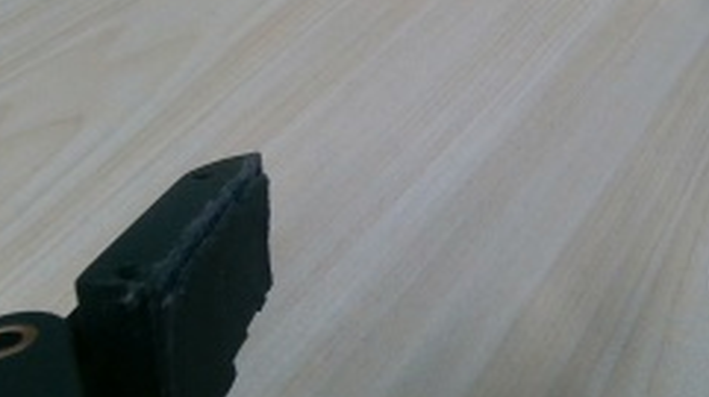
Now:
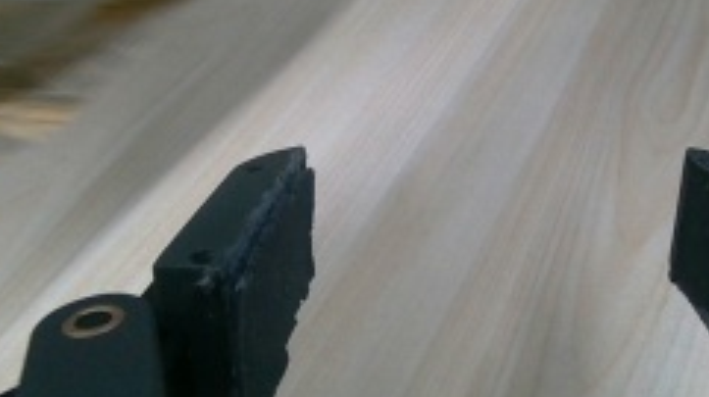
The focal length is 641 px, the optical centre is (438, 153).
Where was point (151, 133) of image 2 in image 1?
[298, 1]
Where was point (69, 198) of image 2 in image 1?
[217, 50]
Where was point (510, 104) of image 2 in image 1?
[663, 24]
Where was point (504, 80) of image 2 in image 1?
[657, 0]
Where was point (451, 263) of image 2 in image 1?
[595, 165]
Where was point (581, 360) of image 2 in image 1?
out of view
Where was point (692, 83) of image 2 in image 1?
out of view
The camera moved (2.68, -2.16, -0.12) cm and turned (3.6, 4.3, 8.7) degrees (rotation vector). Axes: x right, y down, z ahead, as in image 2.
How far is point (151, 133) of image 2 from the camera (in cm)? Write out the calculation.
In image 1: (298, 1)
Lens distortion: small
With the camera's turn undone = (298, 1) rotated by (-3.6, -4.3, -8.7) degrees = (230, 67)
Disparity in x = 230 - 151 = 79 px
Pixels from centre = 230 - 438 = -208 px
Depth = (focal length · move right - pixels from centre · move ahead) / disparity = (641 · 2.68 - (-208) · (-0.12)) / 79 = (1717.88 - 24.96) / 79 = 1692.92 / 79 = 21.4 cm
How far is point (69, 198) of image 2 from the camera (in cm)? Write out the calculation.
In image 1: (217, 50)
Lens distortion: small
With the camera's turn undone = (217, 50) rotated by (-3.6, -4.3, -8.7) degrees = (153, 127)
Disparity in x = 153 - 69 = 84 px
Pixels from centre = 153 - 438 = -285 px
Depth = (focal length · move right - pixels from centre · move ahead) / disparity = (641 · 2.68 - (-285) · (-0.12)) / 84 = (1717.88 - 34.2) / 84 = 1683.68 / 84 = 20.0 cm
